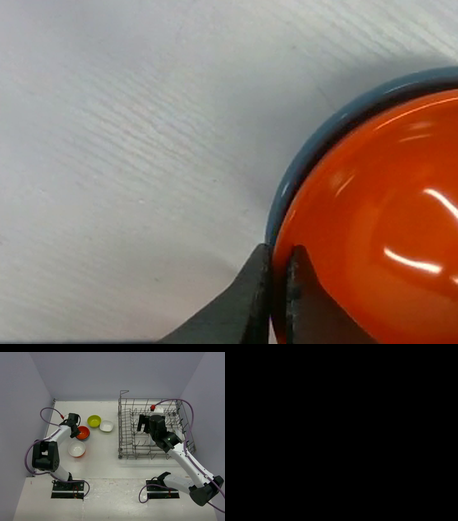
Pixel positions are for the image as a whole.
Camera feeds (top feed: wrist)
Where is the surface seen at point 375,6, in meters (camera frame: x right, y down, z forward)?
(0.051, -0.057, 0.170)

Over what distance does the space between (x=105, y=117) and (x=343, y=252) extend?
0.330 feet

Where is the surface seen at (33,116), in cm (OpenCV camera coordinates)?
(-7.1, -2.0, 19.6)

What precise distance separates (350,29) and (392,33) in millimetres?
15

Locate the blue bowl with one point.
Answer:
[449, 77]

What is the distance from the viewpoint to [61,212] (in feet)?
0.670

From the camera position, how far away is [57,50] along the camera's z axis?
189mm

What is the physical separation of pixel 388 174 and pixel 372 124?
45 millimetres

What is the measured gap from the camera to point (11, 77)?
0.634 ft

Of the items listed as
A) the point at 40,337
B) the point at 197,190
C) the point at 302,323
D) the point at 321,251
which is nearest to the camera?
the point at 302,323

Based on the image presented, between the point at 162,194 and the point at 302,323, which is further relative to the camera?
the point at 162,194

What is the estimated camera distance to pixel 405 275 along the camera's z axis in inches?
7.02

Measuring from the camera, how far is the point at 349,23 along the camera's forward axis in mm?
172

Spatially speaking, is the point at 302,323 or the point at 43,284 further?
the point at 43,284

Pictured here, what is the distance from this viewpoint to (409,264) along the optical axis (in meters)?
0.178

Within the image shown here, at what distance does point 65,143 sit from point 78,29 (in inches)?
1.63

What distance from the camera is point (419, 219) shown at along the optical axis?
17.4cm

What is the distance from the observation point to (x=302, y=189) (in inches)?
5.14
